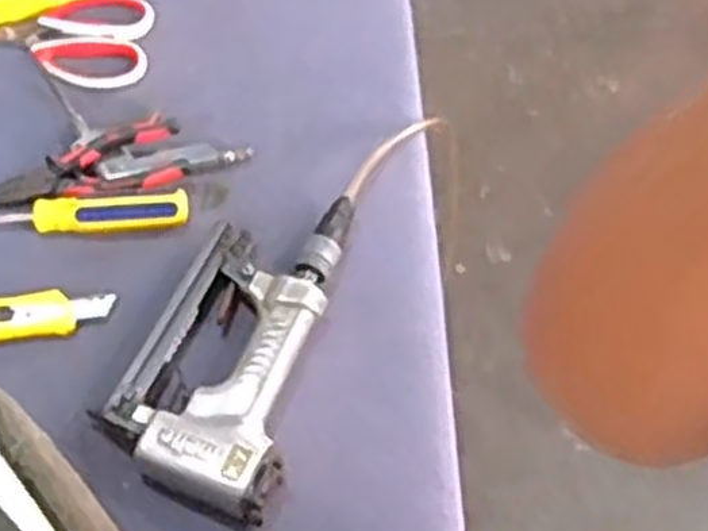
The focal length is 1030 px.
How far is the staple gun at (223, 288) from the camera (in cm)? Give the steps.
Opposite edges: (342, 197), (248, 528)
Actual size ≈ 24.7 cm
Apparent size = √((342 - 248)² + (528 - 197)²) = 344 px
Depth = focal length · actual size / apparent size = 1030 · 24.7 / 344 = 74.0 cm
